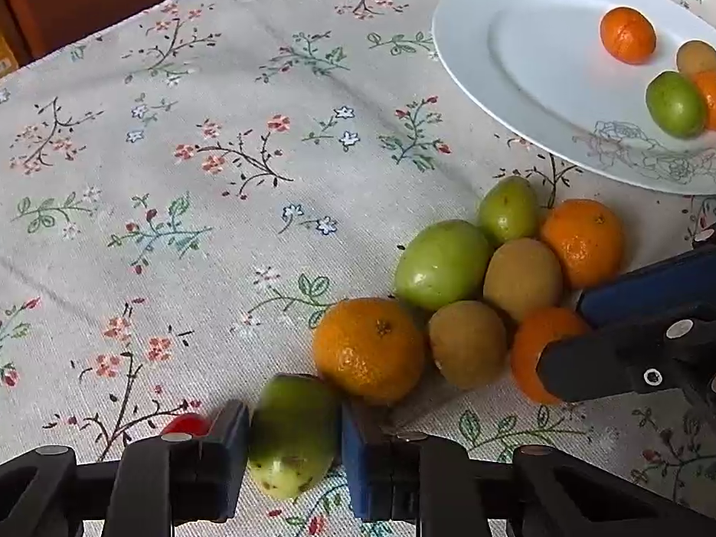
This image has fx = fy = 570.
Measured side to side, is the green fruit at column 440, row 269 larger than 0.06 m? No
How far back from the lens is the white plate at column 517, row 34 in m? 0.283 m
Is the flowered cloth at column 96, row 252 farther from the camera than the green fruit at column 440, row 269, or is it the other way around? The flowered cloth
